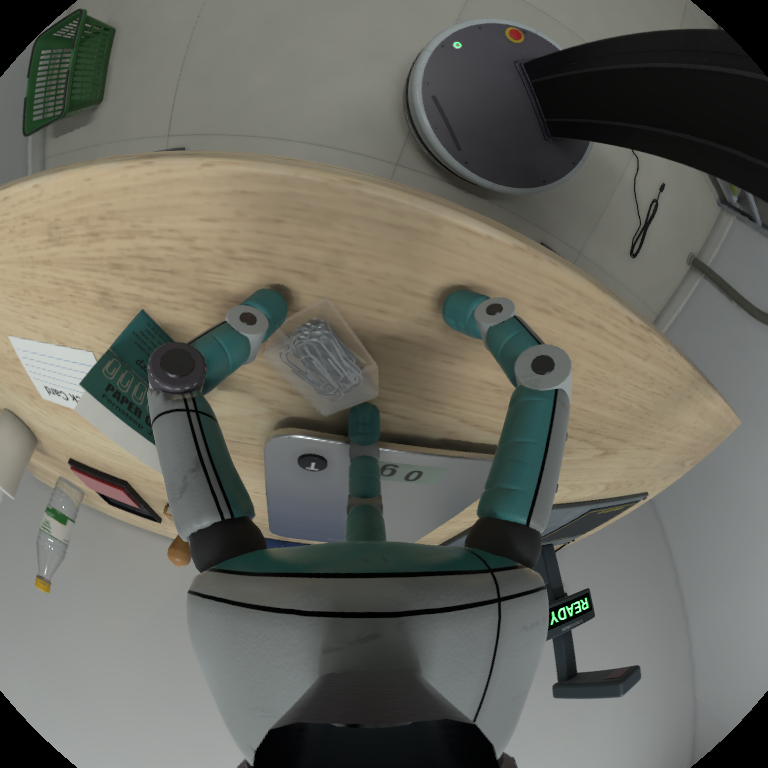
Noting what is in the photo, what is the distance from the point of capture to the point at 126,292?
9.8cm

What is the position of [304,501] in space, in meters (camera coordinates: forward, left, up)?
(0.212, 0.062, -0.091)

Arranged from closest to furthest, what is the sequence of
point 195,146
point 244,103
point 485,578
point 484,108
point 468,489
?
point 485,578, point 468,489, point 484,108, point 244,103, point 195,146

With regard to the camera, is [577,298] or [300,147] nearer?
[577,298]

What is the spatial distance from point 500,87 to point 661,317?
1.497 m

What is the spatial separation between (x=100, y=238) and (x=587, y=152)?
969 mm

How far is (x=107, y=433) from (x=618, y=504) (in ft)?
2.028

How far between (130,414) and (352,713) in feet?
0.354

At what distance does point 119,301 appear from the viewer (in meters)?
0.100

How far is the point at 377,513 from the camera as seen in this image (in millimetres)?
113

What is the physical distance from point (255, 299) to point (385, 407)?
0.311ft

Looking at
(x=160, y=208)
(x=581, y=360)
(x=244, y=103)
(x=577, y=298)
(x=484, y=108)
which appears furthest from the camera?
(x=244, y=103)

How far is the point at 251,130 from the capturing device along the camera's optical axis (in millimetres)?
612

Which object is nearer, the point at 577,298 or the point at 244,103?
the point at 577,298

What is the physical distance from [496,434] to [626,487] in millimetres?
369

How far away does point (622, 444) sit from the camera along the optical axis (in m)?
0.225

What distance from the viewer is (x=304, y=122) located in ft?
2.040

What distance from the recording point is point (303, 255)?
99 mm

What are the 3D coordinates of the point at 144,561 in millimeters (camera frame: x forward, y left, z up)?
(391, 497, -368)

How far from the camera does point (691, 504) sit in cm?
77.3

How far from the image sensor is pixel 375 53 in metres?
0.465

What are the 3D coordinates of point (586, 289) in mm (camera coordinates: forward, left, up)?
(110, -94, 44)

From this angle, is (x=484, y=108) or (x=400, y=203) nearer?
(x=400, y=203)
